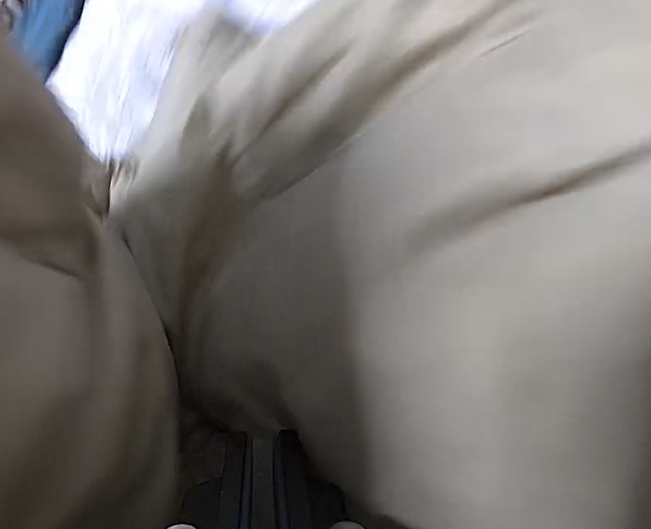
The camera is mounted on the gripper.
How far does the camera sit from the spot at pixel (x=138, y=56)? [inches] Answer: 12 in or so.
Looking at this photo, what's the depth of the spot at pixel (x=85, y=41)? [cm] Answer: The spot at pixel (x=85, y=41) sits about 41 cm away.
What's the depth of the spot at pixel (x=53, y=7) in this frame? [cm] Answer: Depth: 47 cm.
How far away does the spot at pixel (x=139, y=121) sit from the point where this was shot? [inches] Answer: Approximately 12 in.
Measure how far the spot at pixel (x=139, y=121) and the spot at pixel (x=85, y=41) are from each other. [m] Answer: It's about 0.23 m.
